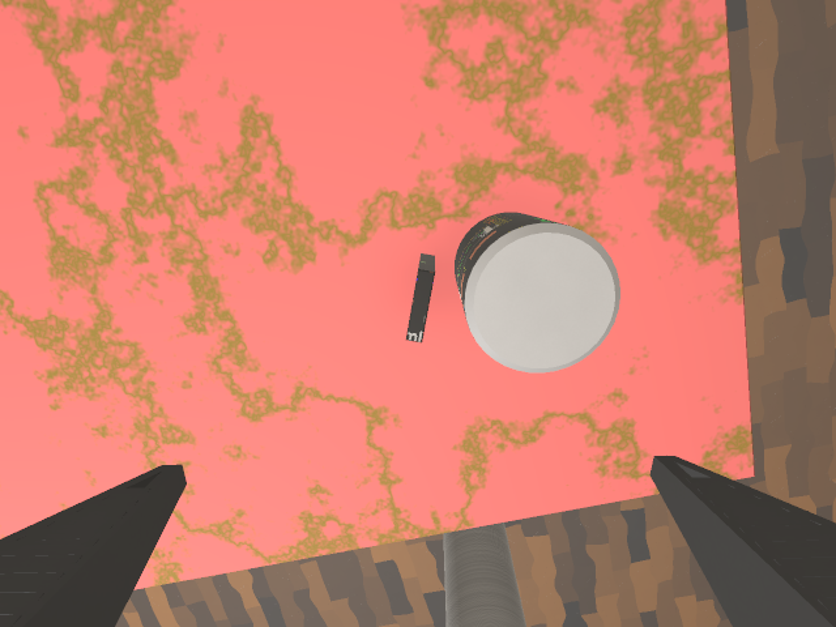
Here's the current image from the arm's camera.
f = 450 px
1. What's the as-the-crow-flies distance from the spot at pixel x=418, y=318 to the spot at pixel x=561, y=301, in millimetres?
~83 millimeters
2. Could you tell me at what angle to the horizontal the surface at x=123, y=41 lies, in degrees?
~0 deg
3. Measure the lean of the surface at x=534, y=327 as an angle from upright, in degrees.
~90 deg
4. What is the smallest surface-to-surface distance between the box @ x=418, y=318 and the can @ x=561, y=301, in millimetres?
~14 millimeters
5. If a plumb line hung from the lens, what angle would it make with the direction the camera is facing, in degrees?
~16 deg
